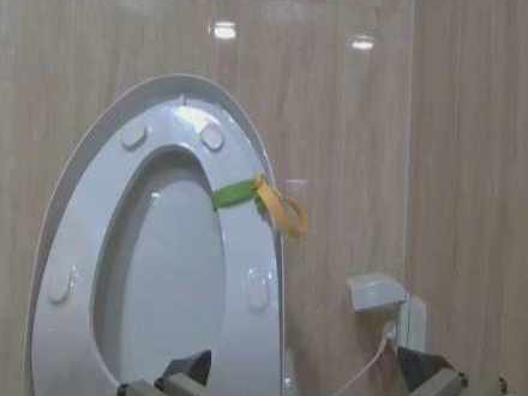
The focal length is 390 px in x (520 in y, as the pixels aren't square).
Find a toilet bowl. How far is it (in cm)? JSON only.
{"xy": [150, 277], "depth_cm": 64.6}
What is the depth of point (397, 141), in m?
0.908
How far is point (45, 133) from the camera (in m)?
0.894
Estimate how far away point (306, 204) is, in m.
0.897
